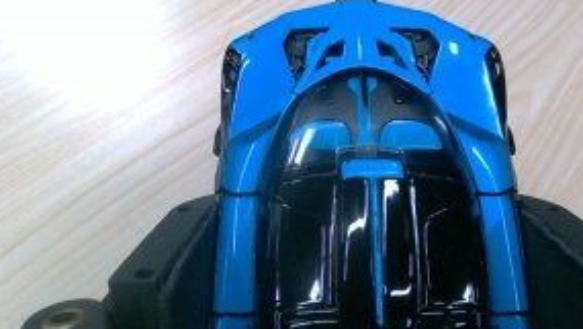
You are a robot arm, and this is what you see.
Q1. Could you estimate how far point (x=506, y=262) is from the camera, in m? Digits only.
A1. 0.079

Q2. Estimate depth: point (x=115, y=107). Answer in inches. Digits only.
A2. 10.6

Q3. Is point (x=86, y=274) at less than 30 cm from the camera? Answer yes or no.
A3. yes

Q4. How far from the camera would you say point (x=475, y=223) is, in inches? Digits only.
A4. 3.2

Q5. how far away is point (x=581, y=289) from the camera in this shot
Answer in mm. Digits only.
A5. 64

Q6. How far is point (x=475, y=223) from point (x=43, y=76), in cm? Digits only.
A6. 27.7

